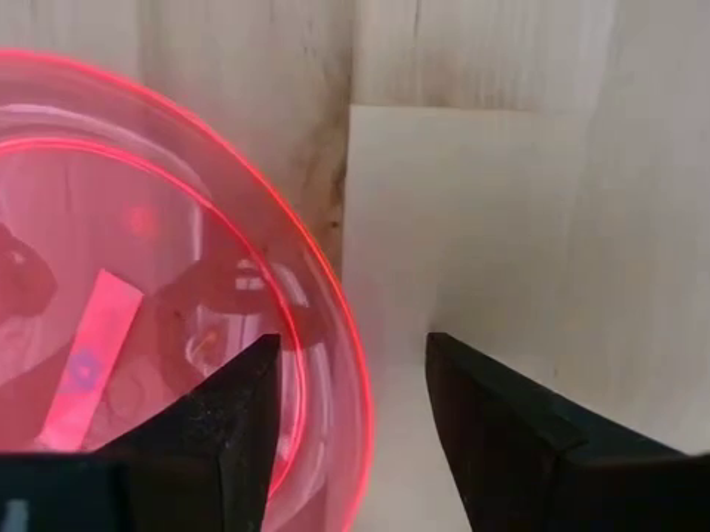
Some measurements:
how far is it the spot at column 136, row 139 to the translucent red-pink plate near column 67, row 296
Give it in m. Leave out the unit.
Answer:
0.044
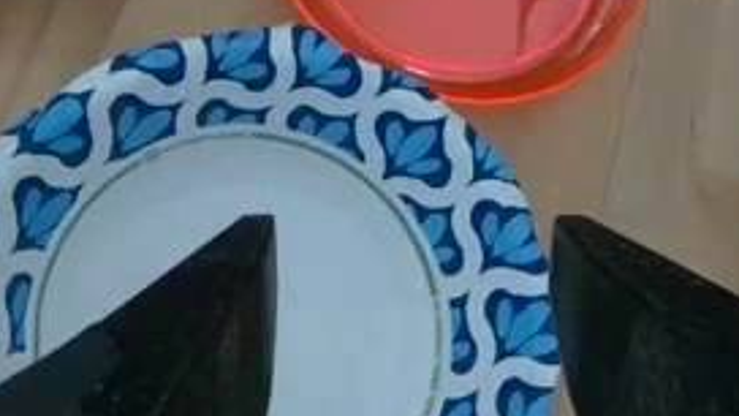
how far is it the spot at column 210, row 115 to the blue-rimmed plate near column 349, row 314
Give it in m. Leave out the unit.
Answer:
0.078
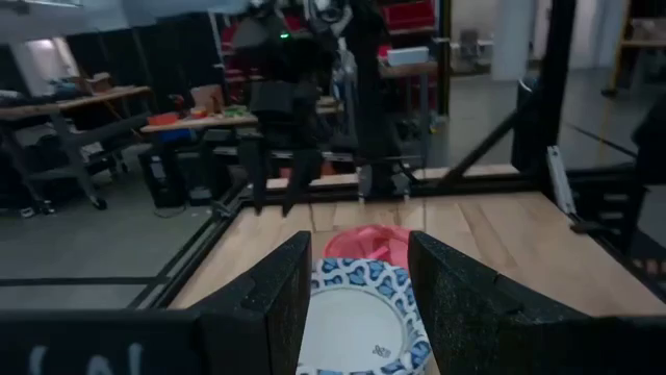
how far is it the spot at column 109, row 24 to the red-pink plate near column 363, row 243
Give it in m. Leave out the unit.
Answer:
4.950
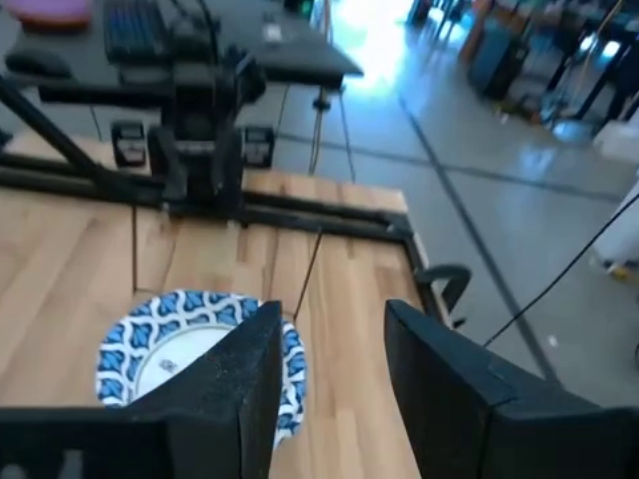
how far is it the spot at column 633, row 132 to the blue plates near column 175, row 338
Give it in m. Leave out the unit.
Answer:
4.616
